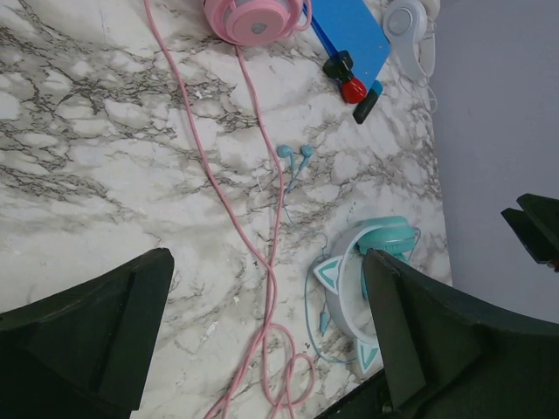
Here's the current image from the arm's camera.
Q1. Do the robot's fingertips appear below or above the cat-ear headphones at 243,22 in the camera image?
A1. below

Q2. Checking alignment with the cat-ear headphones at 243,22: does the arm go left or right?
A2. left

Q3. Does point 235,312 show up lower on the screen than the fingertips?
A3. yes

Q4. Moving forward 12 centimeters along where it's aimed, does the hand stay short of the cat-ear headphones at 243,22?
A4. yes

